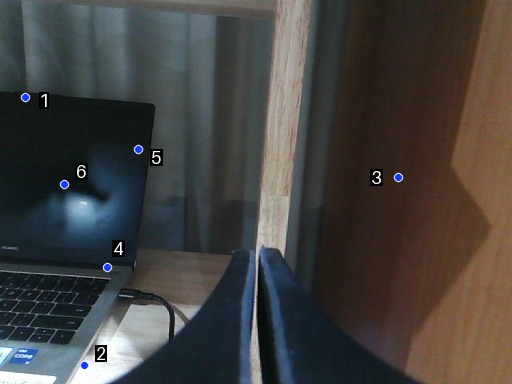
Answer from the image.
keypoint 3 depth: 46 centimeters
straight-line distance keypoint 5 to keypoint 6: 10 centimeters
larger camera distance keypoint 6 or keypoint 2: keypoint 6
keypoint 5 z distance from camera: 53 centimeters
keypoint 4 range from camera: 49 centimeters
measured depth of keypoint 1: 55 centimeters
